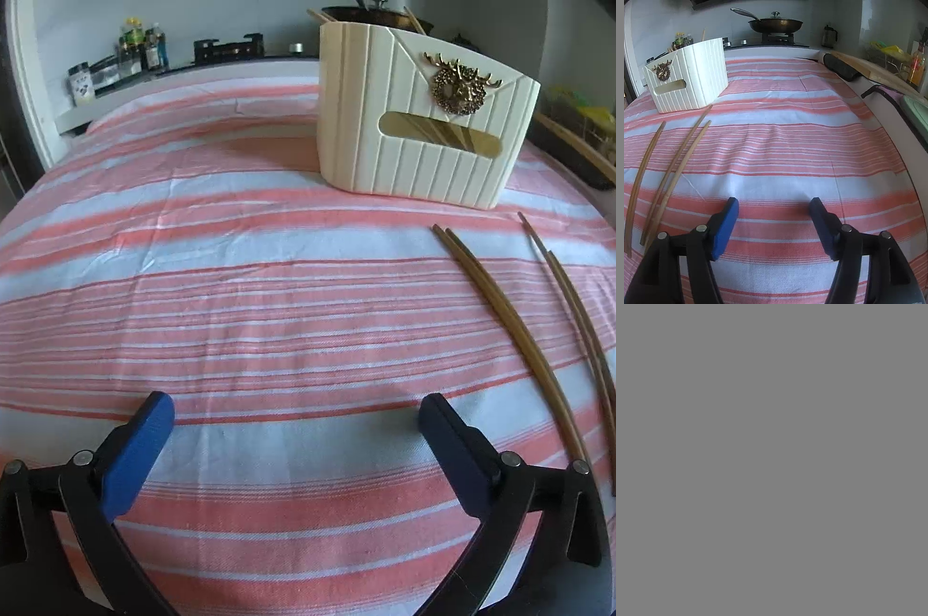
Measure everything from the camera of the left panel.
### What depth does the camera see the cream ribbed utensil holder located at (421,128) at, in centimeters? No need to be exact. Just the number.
16

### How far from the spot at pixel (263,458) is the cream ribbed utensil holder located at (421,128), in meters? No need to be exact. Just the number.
0.21

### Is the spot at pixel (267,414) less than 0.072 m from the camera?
no

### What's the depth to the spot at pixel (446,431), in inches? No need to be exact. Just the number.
3

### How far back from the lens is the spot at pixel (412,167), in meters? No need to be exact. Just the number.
0.18

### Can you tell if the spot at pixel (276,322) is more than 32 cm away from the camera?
no

